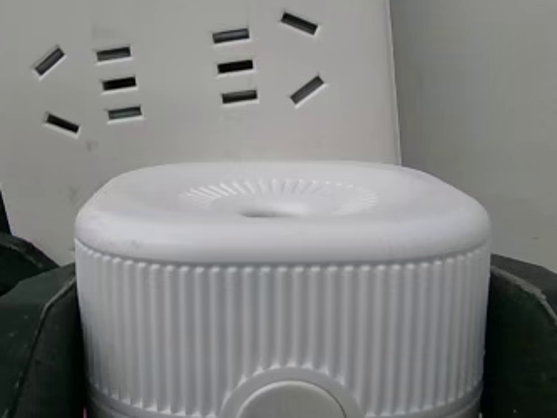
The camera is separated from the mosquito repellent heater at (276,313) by 7.3 cm.
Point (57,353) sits 7.6 cm from the camera.
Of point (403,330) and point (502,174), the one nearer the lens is point (403,330).
